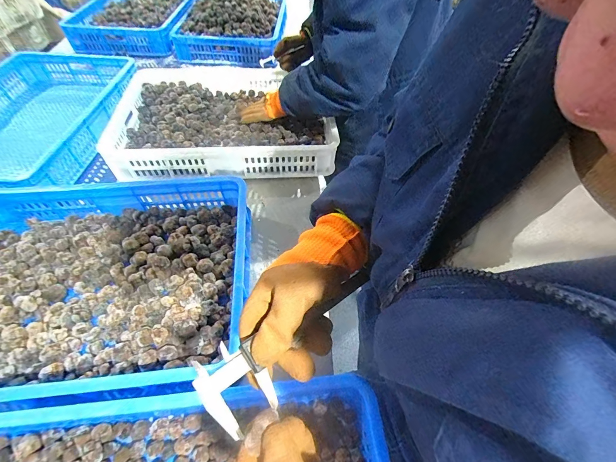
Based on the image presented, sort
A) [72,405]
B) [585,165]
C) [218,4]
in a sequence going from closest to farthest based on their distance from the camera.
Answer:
[585,165] < [72,405] < [218,4]

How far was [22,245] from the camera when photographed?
60.7 centimetres

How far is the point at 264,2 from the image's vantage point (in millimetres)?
1256

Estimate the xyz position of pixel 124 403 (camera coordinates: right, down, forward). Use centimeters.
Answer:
(-24.4, 22.9, 39.3)

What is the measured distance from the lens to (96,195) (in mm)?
641

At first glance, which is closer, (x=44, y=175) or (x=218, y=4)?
(x=44, y=175)

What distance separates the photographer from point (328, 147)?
754mm

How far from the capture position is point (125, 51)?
3.681 feet

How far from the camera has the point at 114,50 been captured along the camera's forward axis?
1.148m

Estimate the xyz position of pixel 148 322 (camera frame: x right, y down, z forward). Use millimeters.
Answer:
(-289, 165, 533)

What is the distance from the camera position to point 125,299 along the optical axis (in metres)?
0.536

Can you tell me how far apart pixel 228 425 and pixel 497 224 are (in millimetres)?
244

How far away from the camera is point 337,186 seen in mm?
333

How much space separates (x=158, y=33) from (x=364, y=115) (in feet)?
3.091

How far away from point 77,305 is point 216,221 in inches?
11.65

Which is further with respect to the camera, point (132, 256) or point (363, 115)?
point (363, 115)

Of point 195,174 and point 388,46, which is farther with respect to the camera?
point 195,174

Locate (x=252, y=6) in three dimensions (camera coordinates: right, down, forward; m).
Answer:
(-0.218, -0.879, 1.156)

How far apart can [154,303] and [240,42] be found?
1.000 metres

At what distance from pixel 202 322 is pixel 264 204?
1.083 ft

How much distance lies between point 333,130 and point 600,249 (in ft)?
2.265

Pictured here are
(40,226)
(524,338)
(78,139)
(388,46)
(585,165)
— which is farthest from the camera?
(78,139)

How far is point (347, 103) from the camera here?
2.062 ft
